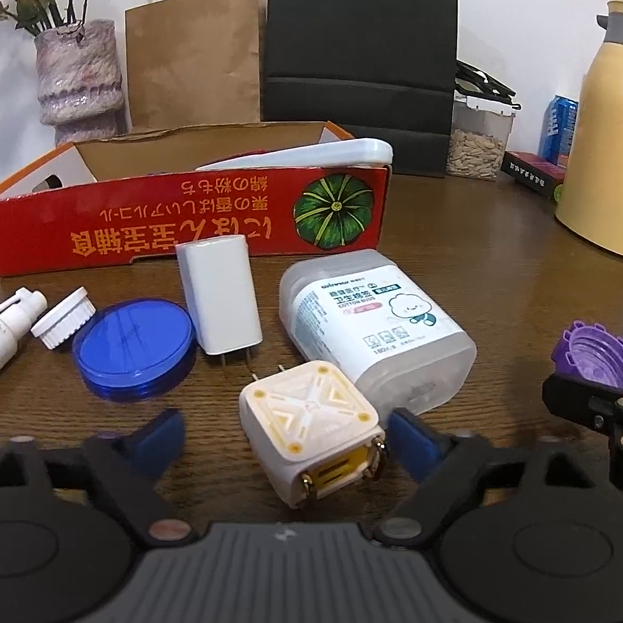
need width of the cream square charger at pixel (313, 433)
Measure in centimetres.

roughly 4.7 centimetres

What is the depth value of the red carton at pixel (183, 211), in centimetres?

roughly 26.5 centimetres

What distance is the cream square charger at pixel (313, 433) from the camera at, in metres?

roughly 0.129 metres

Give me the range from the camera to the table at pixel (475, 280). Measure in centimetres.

roughly 28.1 centimetres

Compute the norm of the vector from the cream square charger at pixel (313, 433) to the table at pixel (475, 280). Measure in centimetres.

roughly 21.6 centimetres

